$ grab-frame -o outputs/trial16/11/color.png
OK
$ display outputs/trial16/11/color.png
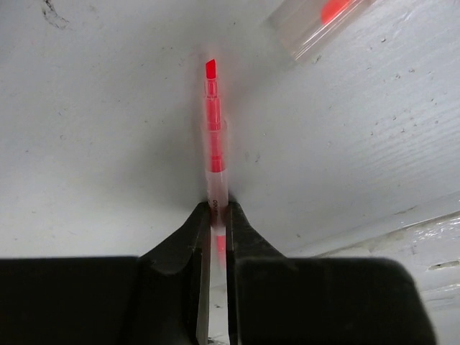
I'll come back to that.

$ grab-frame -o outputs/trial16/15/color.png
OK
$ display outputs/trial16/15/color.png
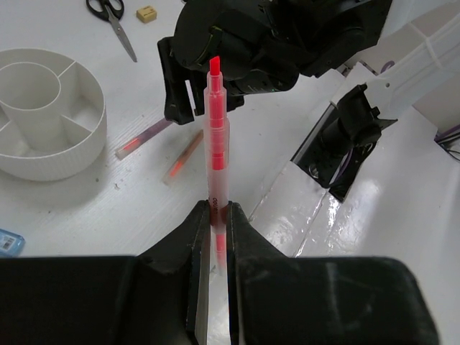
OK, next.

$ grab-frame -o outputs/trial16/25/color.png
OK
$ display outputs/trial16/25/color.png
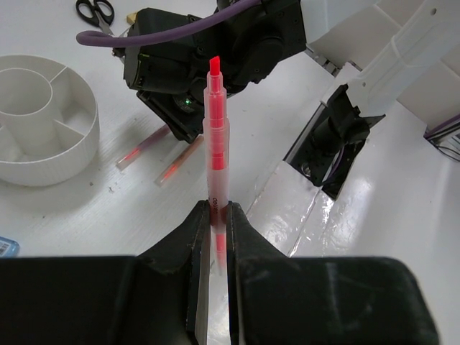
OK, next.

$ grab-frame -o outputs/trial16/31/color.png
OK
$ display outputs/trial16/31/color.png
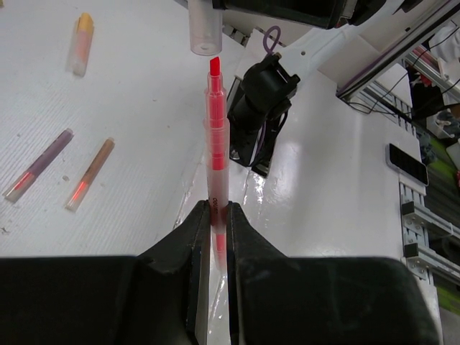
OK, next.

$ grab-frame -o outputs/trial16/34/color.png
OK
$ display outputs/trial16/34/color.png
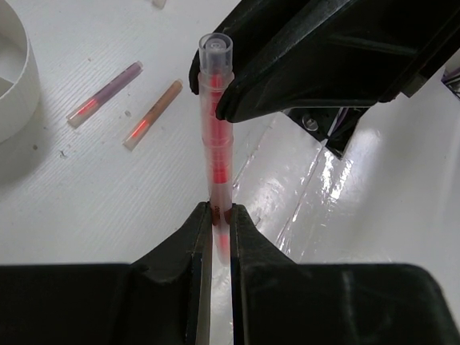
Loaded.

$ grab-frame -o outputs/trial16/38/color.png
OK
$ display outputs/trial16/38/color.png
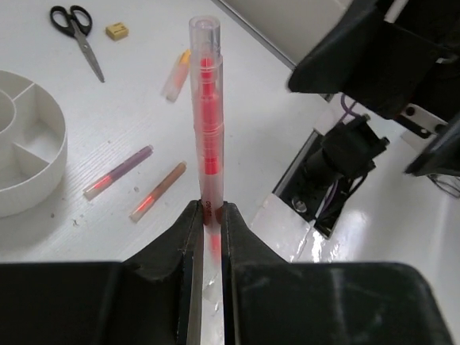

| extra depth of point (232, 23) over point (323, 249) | 18.3 cm |
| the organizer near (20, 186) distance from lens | 28.7 cm |
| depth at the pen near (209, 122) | 9.4 cm |
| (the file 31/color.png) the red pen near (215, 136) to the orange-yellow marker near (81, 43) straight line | 47.2 cm |
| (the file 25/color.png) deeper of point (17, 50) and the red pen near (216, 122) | point (17, 50) |
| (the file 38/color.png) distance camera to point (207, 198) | 12.6 cm |
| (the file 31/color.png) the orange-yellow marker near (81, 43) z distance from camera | 45.5 cm |
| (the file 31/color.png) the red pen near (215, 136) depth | 10.3 cm |
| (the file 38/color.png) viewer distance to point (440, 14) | 18.4 cm |
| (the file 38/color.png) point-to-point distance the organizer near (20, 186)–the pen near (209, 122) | 27.3 cm |
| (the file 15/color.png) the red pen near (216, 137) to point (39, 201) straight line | 35.2 cm |
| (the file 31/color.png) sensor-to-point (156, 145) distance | 45.3 cm |
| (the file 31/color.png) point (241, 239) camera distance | 9.2 cm |
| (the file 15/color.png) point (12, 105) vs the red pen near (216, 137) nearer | the red pen near (216, 137) |
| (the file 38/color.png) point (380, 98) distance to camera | 20.0 cm |
